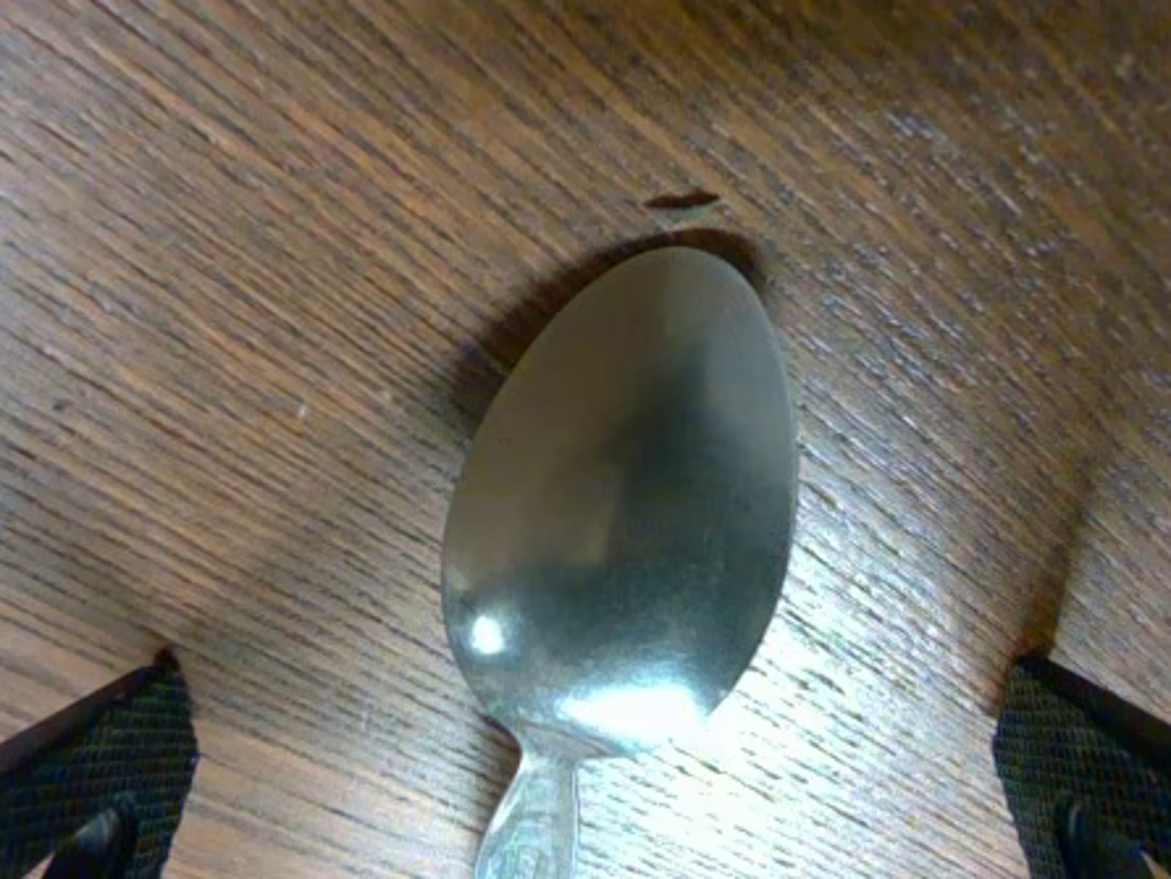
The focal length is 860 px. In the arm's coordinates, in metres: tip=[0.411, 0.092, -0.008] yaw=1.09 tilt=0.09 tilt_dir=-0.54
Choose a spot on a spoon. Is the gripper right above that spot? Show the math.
Spoon: at (626, 497)
Where the gripper would land: (592, 692)
Gap right in the picture ≈ 0.002 m
Gap up in the picture ≈ 0.038 m
Picture right, in the arm's axes = (cos(yaw), sin(yaw)) = (cos(1.09), sin(1.09)) = (0.462, 0.887)
Picture up, in the arm's axes = (-sin(yaw), cos(yaw)) = (-0.887, 0.462)
Move = gap right * picture right + gap up * picture up = 0.002 * (0.462, 0.887) + 0.038 * (-0.887, 0.462) = (-0.033, 0.019) m
Goal = tip + move = (0.411, 0.092) + (-0.033, 0.019) = (0.378, 0.111) m
Length of the move = sqrt((-0.033)^2 + 0.019^2) = 0.038 m
Lined up (within 0.02 m)? 0.038 >= 0.02, so no
